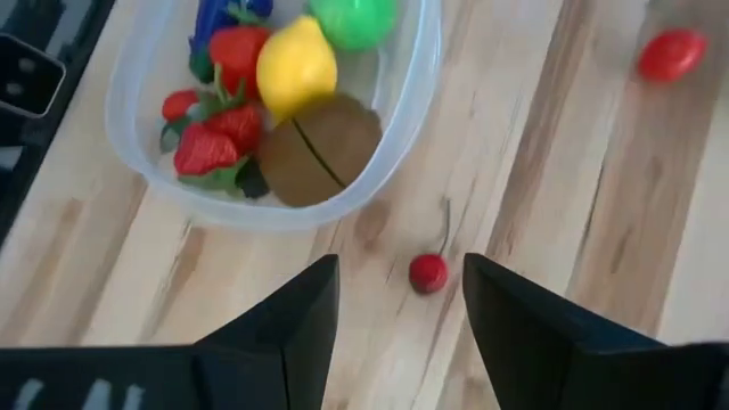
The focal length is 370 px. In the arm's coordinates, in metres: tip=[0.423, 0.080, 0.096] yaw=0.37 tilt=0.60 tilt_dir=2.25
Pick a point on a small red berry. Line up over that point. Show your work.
Small red berry: at (429, 273)
Where the gripper would land: (425, 277)
Error right in the image ≈ 0.003 m
Error up in the image ≈ 0.001 m
Image right, in the arm's axes = (cos(yaw), sin(yaw)) = (cos(0.37), sin(0.37)) = (0.932, 0.362)
Image up, in the arm's axes = (-sin(yaw), cos(yaw)) = (-0.362, 0.932)
Move = error right × image right + error up × image up = 0.003 × (0.932, 0.362) + 0.001 × (-0.362, 0.932) = (0.002, 0.002) m
Goal = tip + move = (0.423, 0.080) + (0.002, 0.002) = (0.425, 0.082) m
Distance to move = √(0.002² + 0.002²) = 0.003 m
Lined up before the move (within 0.02 m)? 0.003 < 0.02, so yes
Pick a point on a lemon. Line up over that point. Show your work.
Lemon: at (295, 66)
Where the gripper would land: (425, 277)
Error right in the image ≈ -0.060 m
Error up in the image ≈ 0.105 m
Image right, in the arm's axes = (cos(yaw), sin(yaw)) = (cos(0.37), sin(0.37)) = (0.932, 0.362)
Image up, in the arm's axes = (-sin(yaw), cos(yaw)) = (-0.362, 0.932)
Move = error right × image right + error up × image up = -0.060 × (0.932, 0.362) + 0.105 × (-0.362, 0.932) = (-0.094, 0.076) m
Goal = tip + move = (0.423, 0.080) + (-0.094, 0.076) = (0.329, 0.156) m
Distance to move = √((-0.094)² + 0.076²) = 0.121 m
Lined up before the move (within 0.02 m)? 0.121 ≥ 0.02, so no
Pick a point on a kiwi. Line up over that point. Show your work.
Kiwi: at (313, 148)
Where the gripper would land: (425, 277)
Error right in the image ≈ -0.047 m
Error up in the image ≈ 0.058 m
Image right, in the arm's axes = (cos(yaw), sin(yaw)) = (cos(0.37), sin(0.37)) = (0.932, 0.362)
Image up, in the arm's axes = (-sin(yaw), cos(yaw)) = (-0.362, 0.932)
Move = error right × image right + error up × image up = -0.047 × (0.932, 0.362) + 0.058 × (-0.362, 0.932) = (-0.065, 0.037) m
Goal = tip + move = (0.423, 0.080) + (-0.065, 0.037) = (0.358, 0.117) m
Distance to move = √((-0.065)² + 0.037²) = 0.075 m
Lined up before the move (within 0.02 m)? 0.075 ≥ 0.02, so no
